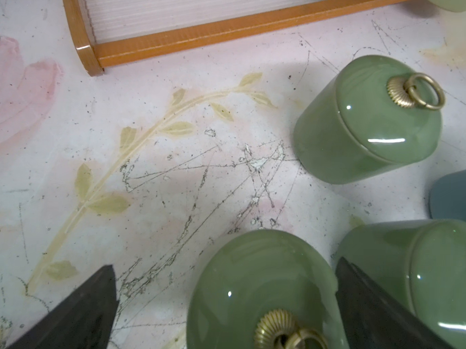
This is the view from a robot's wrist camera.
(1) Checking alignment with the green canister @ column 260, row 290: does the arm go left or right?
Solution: right
